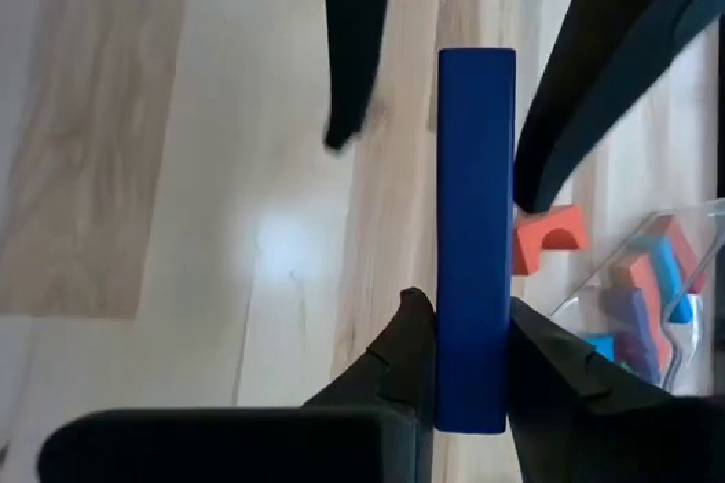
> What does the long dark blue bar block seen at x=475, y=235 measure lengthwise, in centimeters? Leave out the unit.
7.5
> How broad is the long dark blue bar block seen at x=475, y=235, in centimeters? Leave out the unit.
1.4
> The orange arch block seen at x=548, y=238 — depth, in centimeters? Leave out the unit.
29.1
